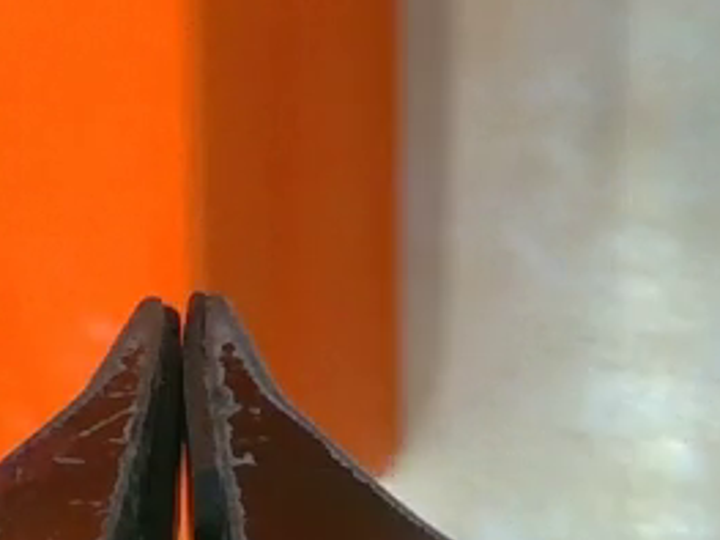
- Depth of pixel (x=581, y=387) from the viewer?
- Roughly 251 mm.
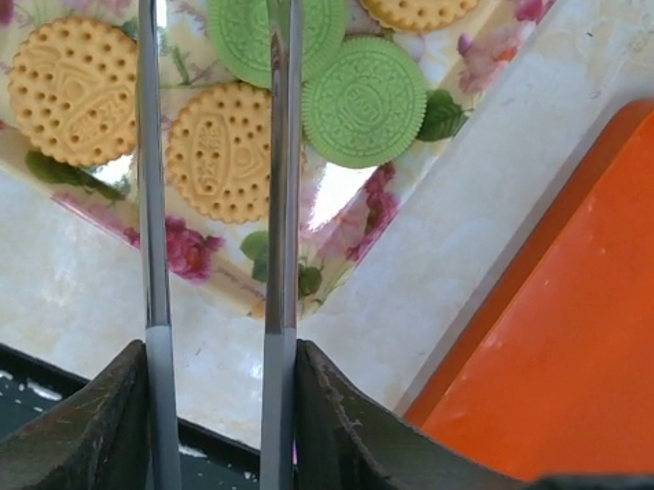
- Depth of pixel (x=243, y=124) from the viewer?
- Roughly 202 mm.
